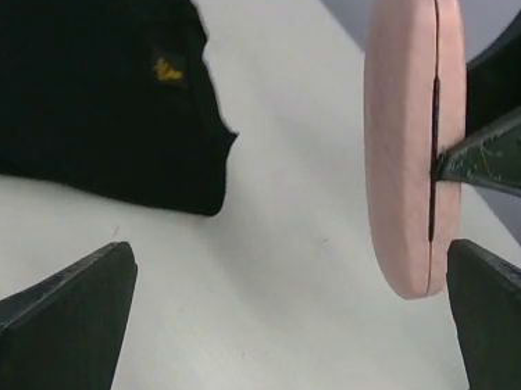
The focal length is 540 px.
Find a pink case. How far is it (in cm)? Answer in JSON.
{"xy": [416, 35], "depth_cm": 21.1}
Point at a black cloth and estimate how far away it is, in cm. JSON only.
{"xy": [100, 92], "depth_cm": 45.4}
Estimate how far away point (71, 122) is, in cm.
41.9
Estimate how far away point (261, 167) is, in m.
0.55
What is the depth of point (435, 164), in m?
0.23
